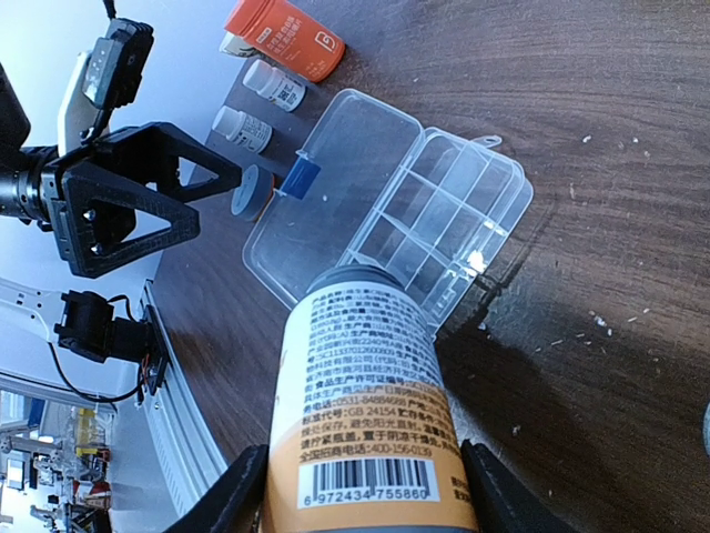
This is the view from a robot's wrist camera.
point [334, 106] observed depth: 30 centimetres
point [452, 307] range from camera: 16 centimetres
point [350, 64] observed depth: 30 centimetres
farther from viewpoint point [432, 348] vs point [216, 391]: point [216, 391]
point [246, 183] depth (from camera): 34 centimetres
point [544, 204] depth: 14 centimetres
